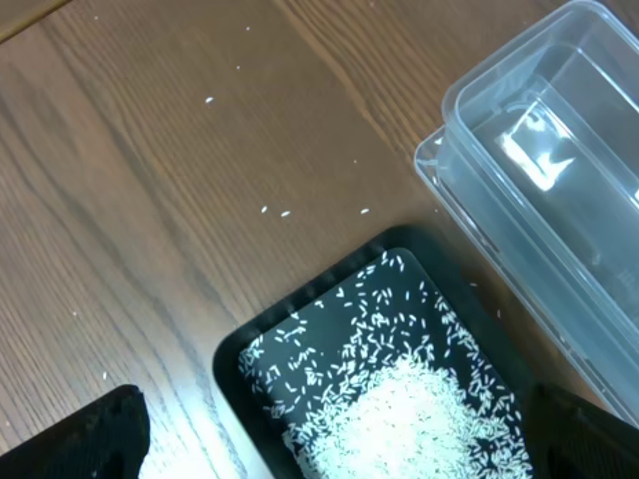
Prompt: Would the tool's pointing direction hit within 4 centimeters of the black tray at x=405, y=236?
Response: no

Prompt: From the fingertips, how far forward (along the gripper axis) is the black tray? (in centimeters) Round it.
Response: About 27 centimeters, forward only.

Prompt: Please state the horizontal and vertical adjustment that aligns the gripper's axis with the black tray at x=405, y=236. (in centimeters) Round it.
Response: You'd move 6 centimeters to the right and 8 centimeters down.

